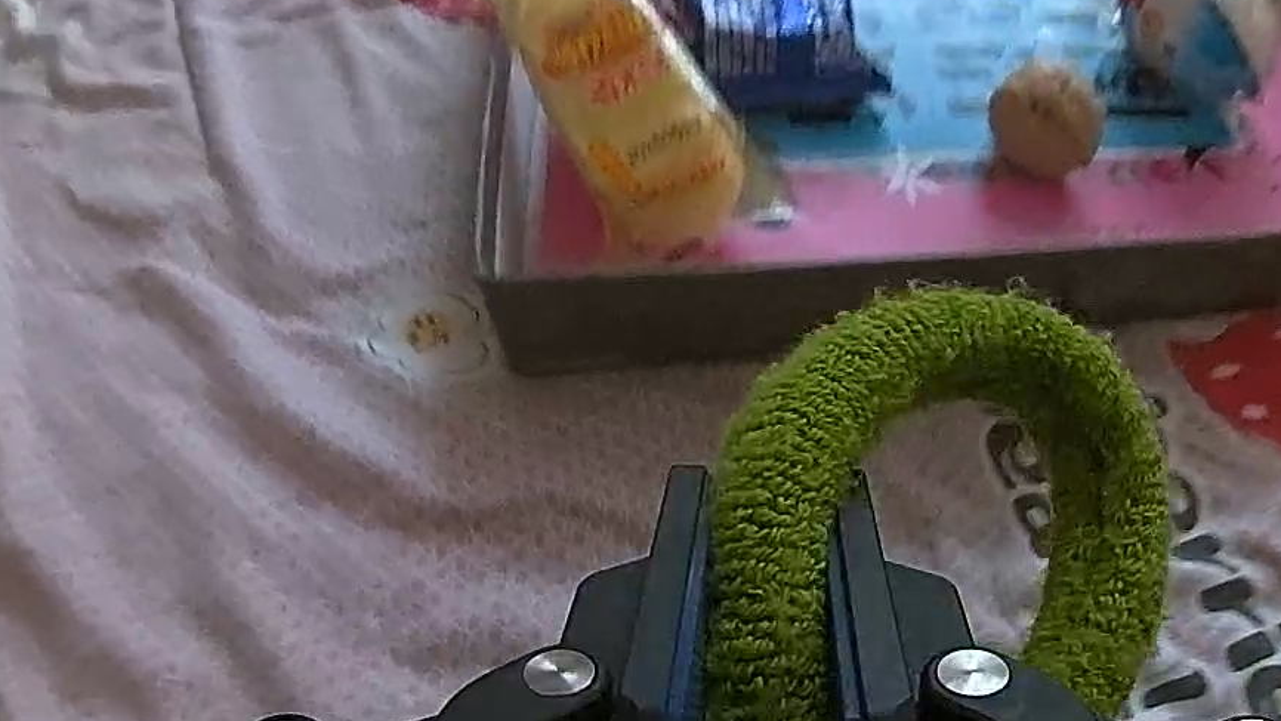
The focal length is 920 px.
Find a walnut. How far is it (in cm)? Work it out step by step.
Location: (1039, 122)
Edge pixels: (1038, 181), (1054, 64)
Size in pixels = √((1054 - 1038)² + (181 - 64)²) = 118 px
Physical size ≈ 3.4 cm
Distance = focal length × physical size / size in pixels = 920 × 3.4 / 118 = 26.5 cm
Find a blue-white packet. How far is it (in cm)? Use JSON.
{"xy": [1198, 15], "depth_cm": 26.1}
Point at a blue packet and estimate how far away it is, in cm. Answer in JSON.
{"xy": [777, 22], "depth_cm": 26.6}
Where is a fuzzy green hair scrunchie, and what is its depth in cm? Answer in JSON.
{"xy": [947, 548], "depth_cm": 19.5}
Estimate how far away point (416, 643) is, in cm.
16.8
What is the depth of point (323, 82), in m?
0.28
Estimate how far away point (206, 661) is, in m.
0.15
